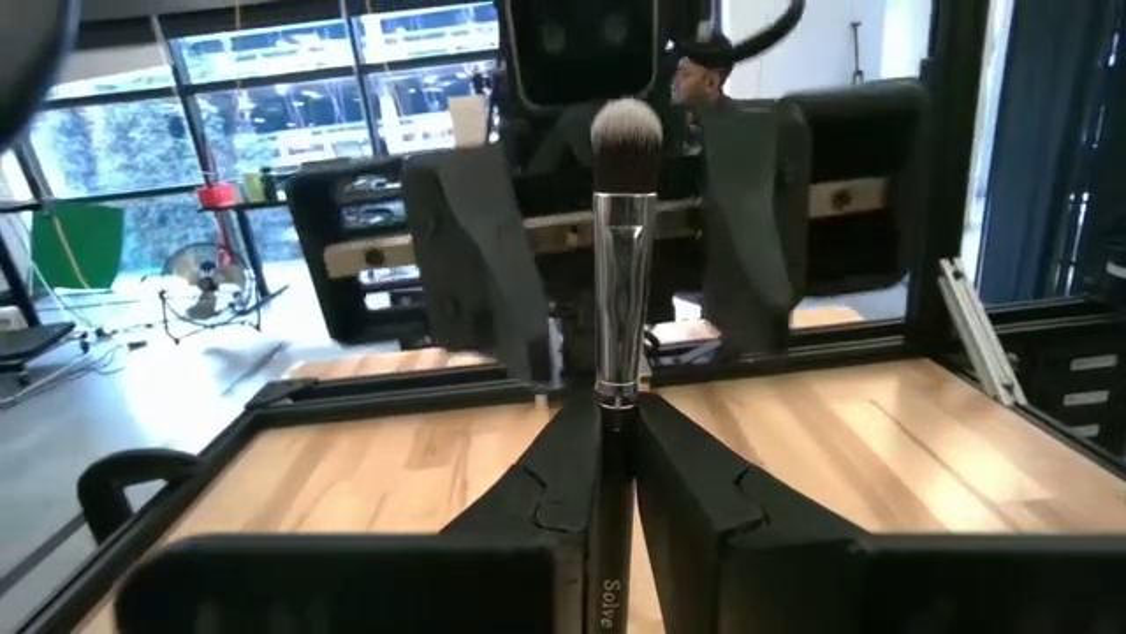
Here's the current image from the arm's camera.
Which way does the silver ferrule slide in the picture if it's pulled away from the dark handle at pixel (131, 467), right or left? -> right
Should a rope on the dark handle be pulled leftwards to centre it in the frame? -> no
Treating the picture as a map oriented with north at the top, which is further south: the silver ferrule or the dark handle? -> the dark handle
If they were exactly equal in size, which would fill more of the frame: the dark handle or the silver ferrule? -> the silver ferrule
Starting at the camera, which would the arm touch after the longer straight move, the dark handle or the silver ferrule? -> the dark handle
